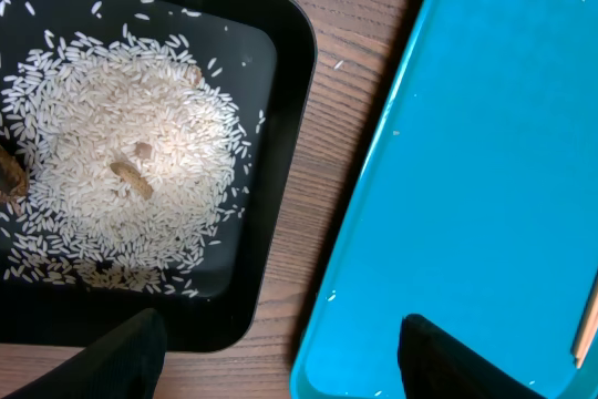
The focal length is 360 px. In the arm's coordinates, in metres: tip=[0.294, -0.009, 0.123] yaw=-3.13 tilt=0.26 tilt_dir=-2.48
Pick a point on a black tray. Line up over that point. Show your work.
Black tray: pixel (269, 221)
Where the gripper would land: (237, 193)
Offset right in the picture ≈ 0.015 m
Offset up in the picture ≈ -0.009 m
Picture right, in the arm's axes = (cos(yaw), sin(yaw)) = (cos(-3.13), sin(-3.13)) = (-1.000, -0.012)
Picture up, in the arm's axes = (-sin(yaw), cos(yaw)) = (0.012, -1.000)
Move = offset right × picture right + offset up × picture up = 0.015 × (-1.000, -0.012) + (-0.009) × (0.012, -1.000) = (-0.015, 0.009) m
Goal = tip + move = (0.294, -0.009) + (-0.015, 0.009) = (0.279, 0.000) m
Distance to move = √((-0.015)² + 0.009²) = 0.017 m
Lined up already (within 0.02 m)? 0.017 < 0.02, so yes
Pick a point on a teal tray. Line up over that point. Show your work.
Teal tray: pixel (482, 166)
Where the gripper would land: (237, 193)
Offset right in the picture ≈ 0.170 m
Offset up in the picture ≈ 0.010 m
Picture right, in the arm's axes = (cos(yaw), sin(yaw)) = (cos(-3.13), sin(-3.13)) = (-1.000, -0.012)
Picture up, in the arm's axes = (-sin(yaw), cos(yaw)) = (0.012, -1.000)
Move = offset right × picture right + offset up × picture up = 0.170 × (-1.000, -0.012) + 0.010 × (0.012, -1.000) = (-0.170, -0.012) m
Goal = tip + move = (0.294, -0.009) + (-0.170, -0.012) = (0.124, -0.021) m
Distance to move = √((-0.170)² + (-0.012)²) = 0.170 m
Lined up already (within 0.02 m)? 0.170 ≥ 0.02, so no
